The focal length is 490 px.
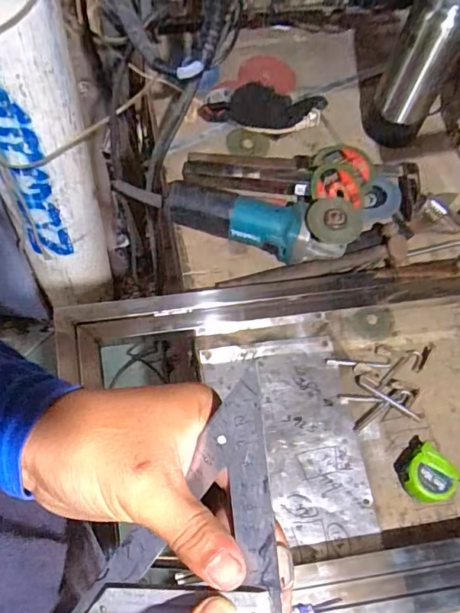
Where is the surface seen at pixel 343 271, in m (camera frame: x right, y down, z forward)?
(0.166, -0.041, 0.761)

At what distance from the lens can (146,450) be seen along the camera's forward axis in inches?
8.28

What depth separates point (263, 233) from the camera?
0.749 metres

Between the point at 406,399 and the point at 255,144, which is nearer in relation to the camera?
the point at 406,399

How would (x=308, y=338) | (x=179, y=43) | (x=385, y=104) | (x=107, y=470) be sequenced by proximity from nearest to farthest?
(x=107, y=470) < (x=308, y=338) < (x=385, y=104) < (x=179, y=43)

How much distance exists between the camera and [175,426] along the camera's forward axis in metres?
0.226

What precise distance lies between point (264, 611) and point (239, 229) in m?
0.602

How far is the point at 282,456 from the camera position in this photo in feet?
2.048

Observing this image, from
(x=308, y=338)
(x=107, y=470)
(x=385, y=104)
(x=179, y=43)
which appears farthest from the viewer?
(x=179, y=43)

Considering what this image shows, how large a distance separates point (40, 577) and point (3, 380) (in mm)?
125

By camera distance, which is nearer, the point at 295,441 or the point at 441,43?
the point at 295,441

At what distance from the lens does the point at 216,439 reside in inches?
9.07

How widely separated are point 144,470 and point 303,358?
0.518m

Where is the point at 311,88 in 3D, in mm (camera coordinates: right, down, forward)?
(137, -352, 952)

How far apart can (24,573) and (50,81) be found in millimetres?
895

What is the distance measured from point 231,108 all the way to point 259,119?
5.4 cm

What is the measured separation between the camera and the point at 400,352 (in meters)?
0.709

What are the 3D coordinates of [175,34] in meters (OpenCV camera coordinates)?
(-0.098, -0.454, 0.989)

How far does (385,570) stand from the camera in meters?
0.513

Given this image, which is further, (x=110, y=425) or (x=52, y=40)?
(x=52, y=40)

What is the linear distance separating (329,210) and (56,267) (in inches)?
33.80

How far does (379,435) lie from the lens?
0.650 meters

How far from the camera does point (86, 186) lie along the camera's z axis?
119.2 centimetres
